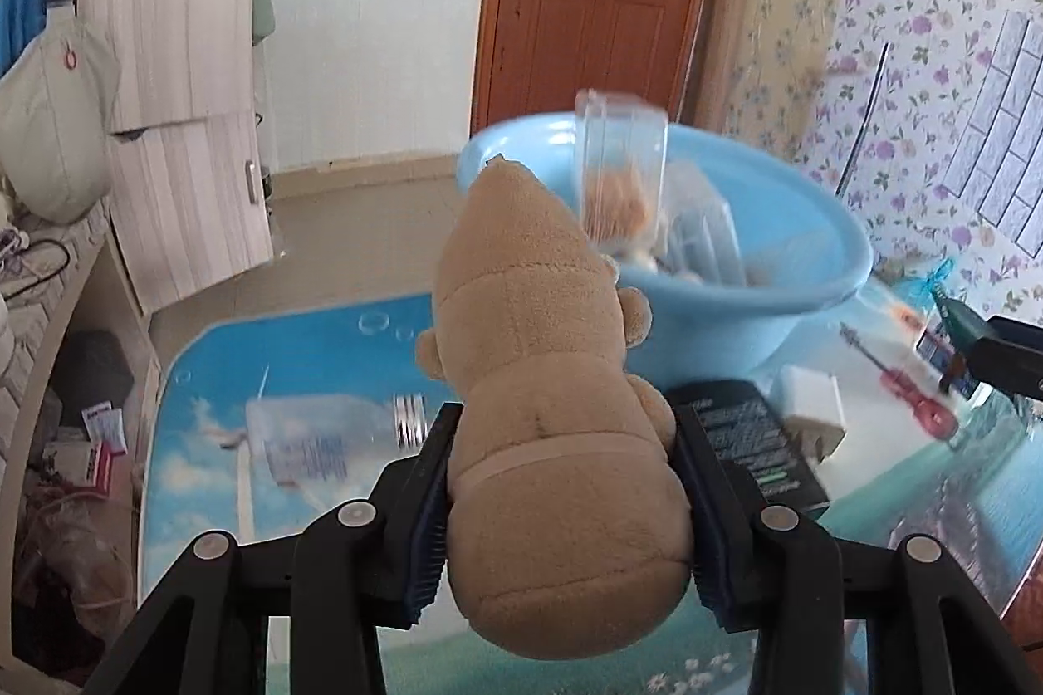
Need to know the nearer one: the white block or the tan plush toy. tan plush toy
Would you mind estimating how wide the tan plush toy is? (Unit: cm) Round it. 4
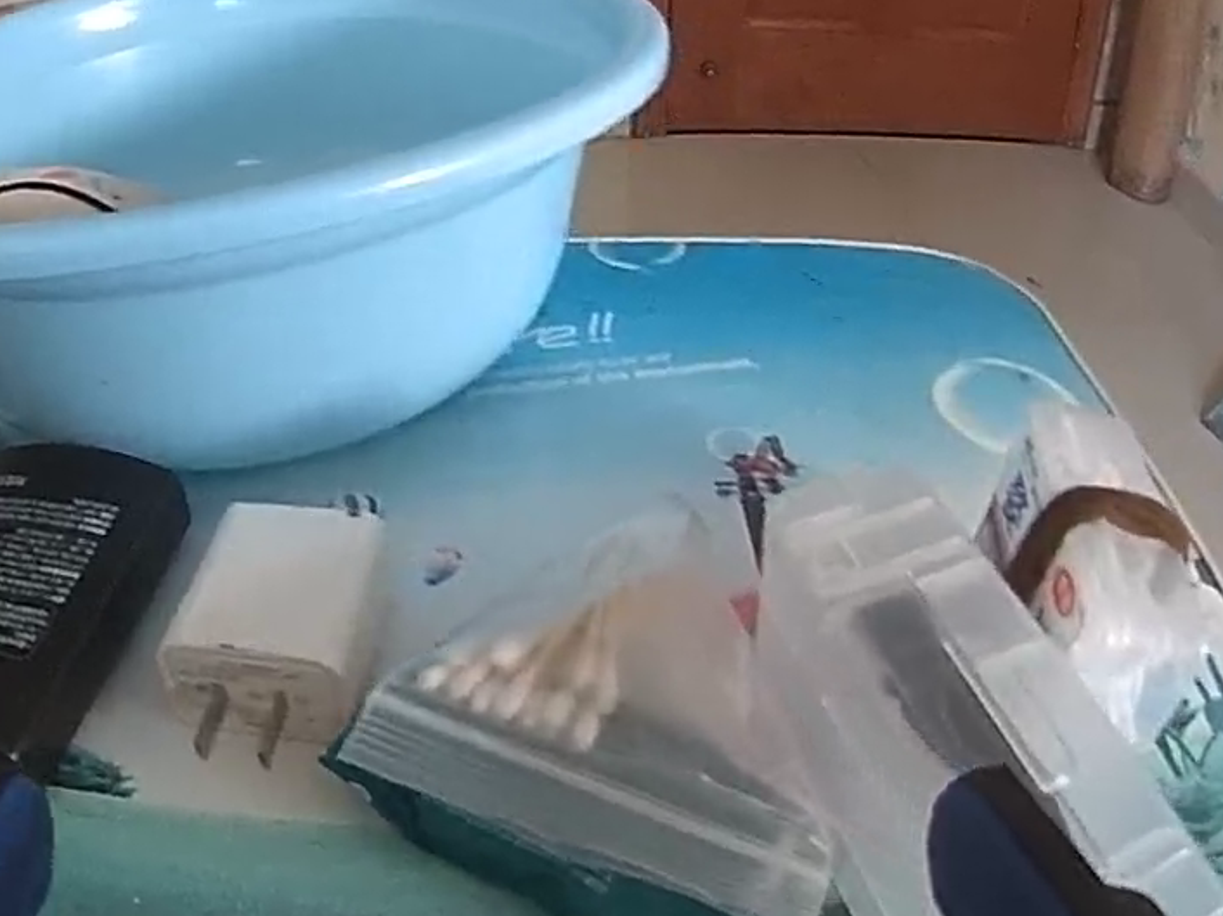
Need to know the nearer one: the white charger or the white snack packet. white snack packet
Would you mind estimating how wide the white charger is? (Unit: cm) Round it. 4
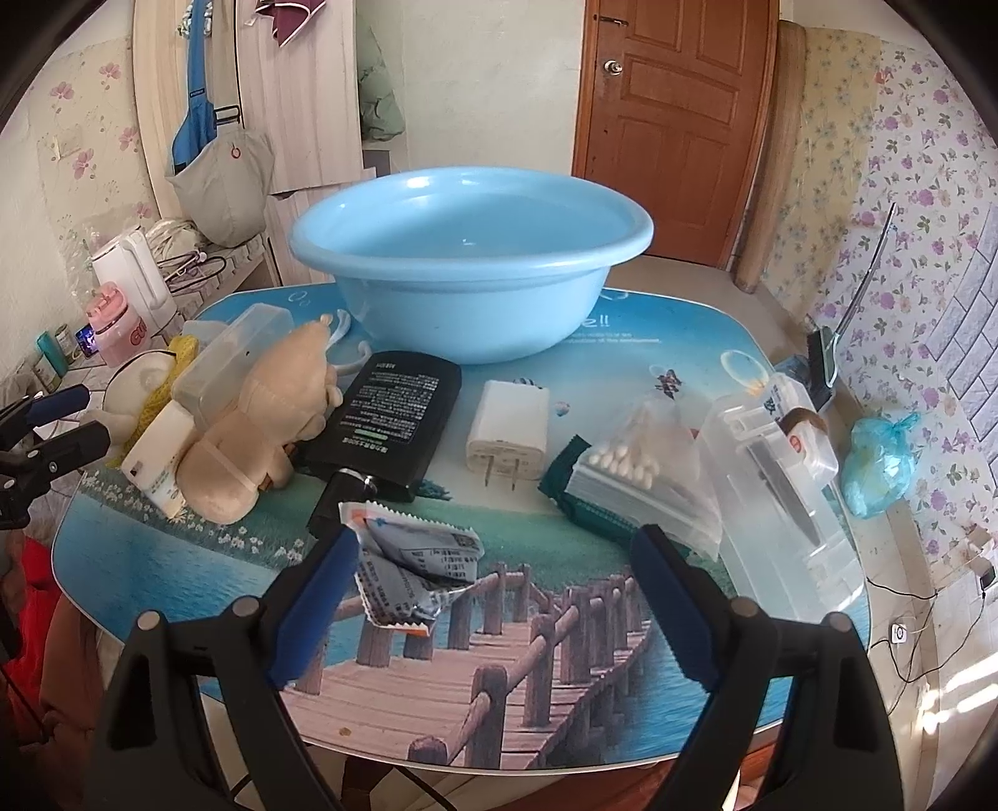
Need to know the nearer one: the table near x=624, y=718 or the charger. table
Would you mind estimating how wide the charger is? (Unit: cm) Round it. 4
